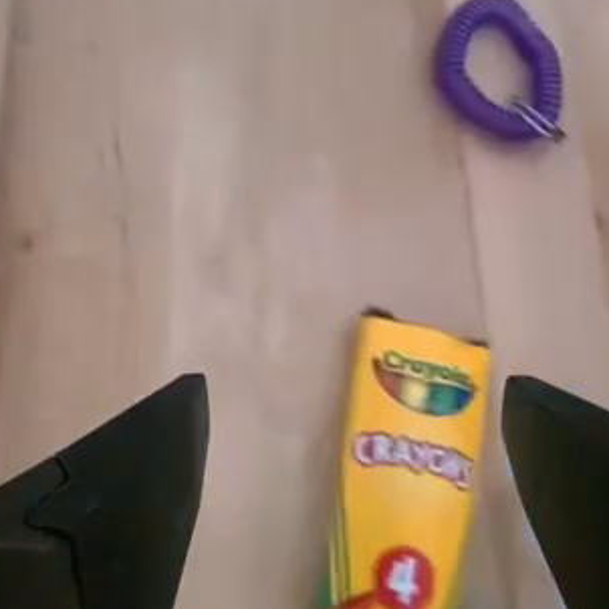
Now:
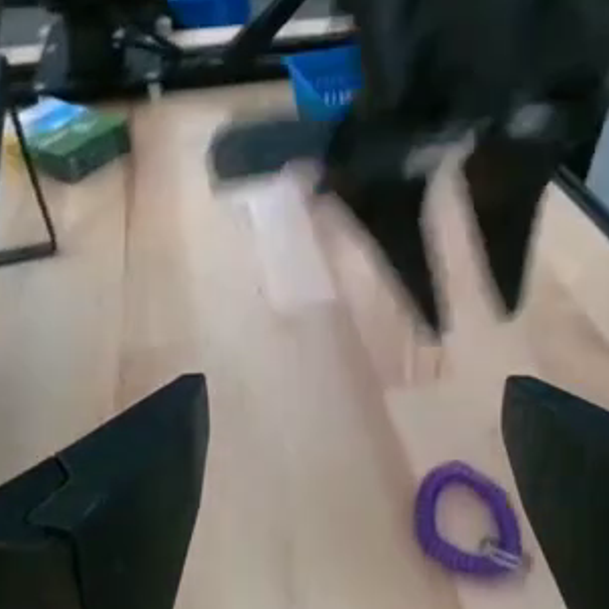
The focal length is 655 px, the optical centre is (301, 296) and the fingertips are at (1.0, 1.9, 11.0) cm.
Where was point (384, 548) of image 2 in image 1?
[389, 77]
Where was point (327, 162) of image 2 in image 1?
out of view
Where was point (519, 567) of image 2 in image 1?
[548, 134]
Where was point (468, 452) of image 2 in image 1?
out of view
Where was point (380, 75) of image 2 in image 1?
out of view
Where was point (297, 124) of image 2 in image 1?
out of view
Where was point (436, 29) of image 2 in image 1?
out of view
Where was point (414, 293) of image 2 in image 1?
out of view
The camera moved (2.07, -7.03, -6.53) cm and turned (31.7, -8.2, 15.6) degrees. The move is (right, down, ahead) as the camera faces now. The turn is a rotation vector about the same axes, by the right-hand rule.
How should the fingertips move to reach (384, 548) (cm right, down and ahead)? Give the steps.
Same point in image 1: (389, 77)
Lens distortion: small
Corrected for the turn = (389, 77) rotated by (-31.7, 8.2, -15.6) degrees = (471, 416)
Shift in y = 416 - 548 = -132 px
Pixels from centre = 416 - 296 = 120 px
Depth = (focal length * move down - pixels from centre * move ahead) / shift = (655 * (-7.03) - 120 * (-6.53)) / (-132) = (-4604.65 - (-783.6)) / (-132) = -3821.05 / (-132) = 28.9 cm
Right of the camera = (x - centre x) * depth / focal length = (384 - 301) * 28.9 / 655 = 3.7 cm
Down from the camera = (y - centre y) * depth / focal length = (548 - 296) * 28.9 / 655 = 11.1 cm
Offset = (right, down, depth) - fingertips = (3.7, 11.1, 28.9) - (1.0, 1.9, 11.0) = (2.7, 9.2, 17.9) cm
Is that point where the fingertips would close? no
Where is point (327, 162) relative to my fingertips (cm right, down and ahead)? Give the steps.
Same point in image 1: out of view, so can't triangulate
Depth by eye: about 23.0 cm
Right of the camera = (x - centre x) * depth / focal length = (327 - 301) * 23.0 / 655 = 0.9 cm
Down from the camera = (y - centre y) * depth / focal length = (162 - 296) * 23.0 / 655 = -4.7 cm
Offset = (right, down, depth) - fingertips = (0.9, -4.7, 23.0) - (1.0, 1.9, 11.0) = (-0.1, -6.6, 12.0) cm
Is that point where the fingertips would close? no
